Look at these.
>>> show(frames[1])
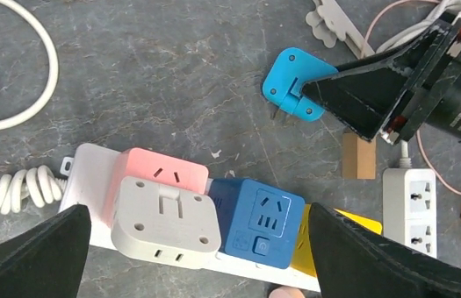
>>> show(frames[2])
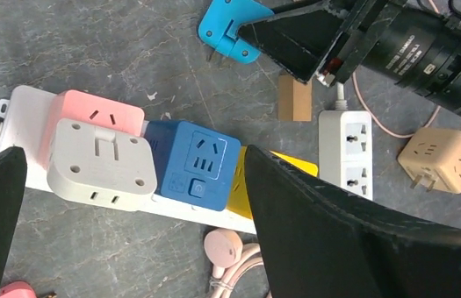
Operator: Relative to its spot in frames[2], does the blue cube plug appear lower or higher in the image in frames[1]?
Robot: Lower
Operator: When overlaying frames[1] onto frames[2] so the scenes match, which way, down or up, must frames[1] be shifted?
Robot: Up
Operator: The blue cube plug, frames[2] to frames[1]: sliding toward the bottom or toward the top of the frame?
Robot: Toward the bottom
